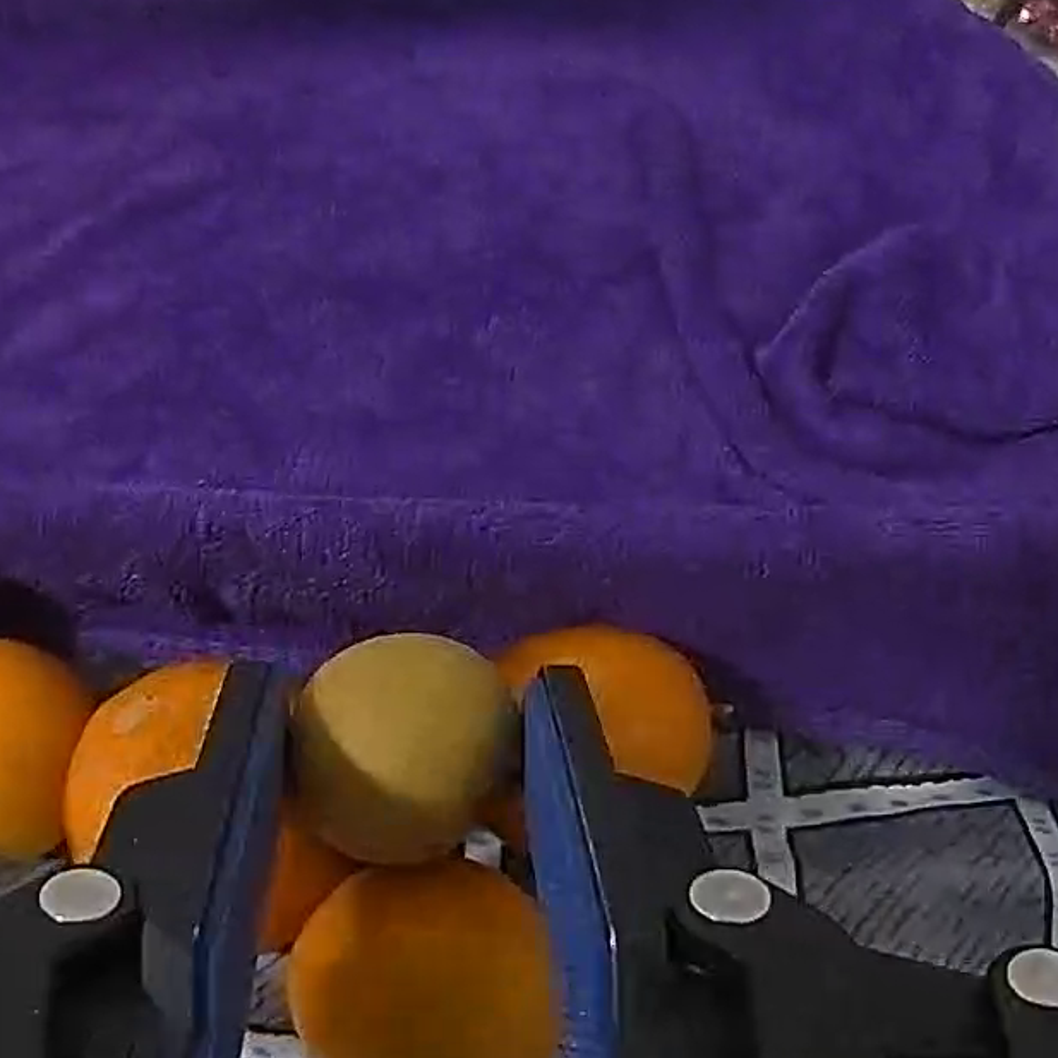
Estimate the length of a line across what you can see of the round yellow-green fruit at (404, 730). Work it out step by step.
True size ≈ 2.7 cm
Edge pixels: (404, 635), (404, 865)
Apparent size = 865 - 635 = 230 px
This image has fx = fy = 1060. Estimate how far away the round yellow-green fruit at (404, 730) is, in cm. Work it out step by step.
Depth = focal length × true size / apparent size = 1060 × 2.7 / 230 = 12.4 cm
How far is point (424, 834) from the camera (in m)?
0.114
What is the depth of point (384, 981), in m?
0.111
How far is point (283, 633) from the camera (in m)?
0.155
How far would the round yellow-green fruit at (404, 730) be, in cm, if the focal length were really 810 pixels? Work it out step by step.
Depth = focal length × true size / apparent size = 810 × 2.7 / 230 = 9.5 cm
